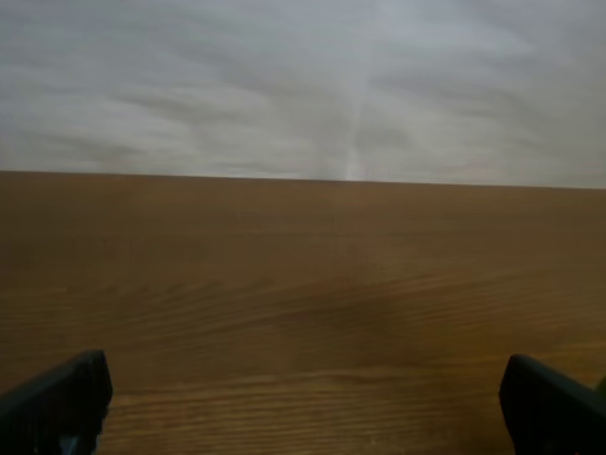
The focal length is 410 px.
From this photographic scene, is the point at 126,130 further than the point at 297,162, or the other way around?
the point at 297,162

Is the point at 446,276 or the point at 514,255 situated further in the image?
the point at 514,255

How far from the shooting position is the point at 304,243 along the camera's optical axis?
0.494 metres

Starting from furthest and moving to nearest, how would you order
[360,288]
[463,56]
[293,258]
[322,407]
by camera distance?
[463,56], [293,258], [360,288], [322,407]

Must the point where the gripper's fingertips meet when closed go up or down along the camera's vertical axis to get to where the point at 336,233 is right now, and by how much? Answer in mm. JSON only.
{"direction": "up", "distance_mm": 29}

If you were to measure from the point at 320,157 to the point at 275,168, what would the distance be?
0.073 m

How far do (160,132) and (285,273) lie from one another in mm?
300

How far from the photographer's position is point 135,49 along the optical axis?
0.524 meters

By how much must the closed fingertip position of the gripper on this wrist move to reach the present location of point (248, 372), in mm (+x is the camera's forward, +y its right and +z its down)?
(220, -42, 76)

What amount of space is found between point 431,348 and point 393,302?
0.063m

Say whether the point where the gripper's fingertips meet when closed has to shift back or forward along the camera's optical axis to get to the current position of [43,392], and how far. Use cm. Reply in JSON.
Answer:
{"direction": "back", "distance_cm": 2.1}

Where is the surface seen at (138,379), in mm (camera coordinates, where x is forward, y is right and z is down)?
(296, -120, 111)

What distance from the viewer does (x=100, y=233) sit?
454 millimetres

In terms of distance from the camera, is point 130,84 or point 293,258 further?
point 130,84

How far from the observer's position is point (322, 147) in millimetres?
650

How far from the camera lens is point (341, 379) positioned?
321mm

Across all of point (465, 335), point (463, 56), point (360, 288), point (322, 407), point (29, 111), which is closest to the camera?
point (322, 407)

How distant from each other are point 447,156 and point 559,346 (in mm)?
396

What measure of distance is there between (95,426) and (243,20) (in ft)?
1.785

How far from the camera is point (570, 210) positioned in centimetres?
71.1

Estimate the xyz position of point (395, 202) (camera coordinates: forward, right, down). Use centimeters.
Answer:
(63.8, 14.5, -3.8)

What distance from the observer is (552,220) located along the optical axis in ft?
2.166

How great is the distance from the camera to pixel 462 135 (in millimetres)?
694

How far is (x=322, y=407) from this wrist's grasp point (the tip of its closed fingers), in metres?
0.222

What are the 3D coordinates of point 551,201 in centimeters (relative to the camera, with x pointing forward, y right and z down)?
(73.6, 44.7, -4.7)

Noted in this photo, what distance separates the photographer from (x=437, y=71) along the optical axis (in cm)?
62.6

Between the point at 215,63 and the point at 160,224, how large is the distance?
0.233 metres
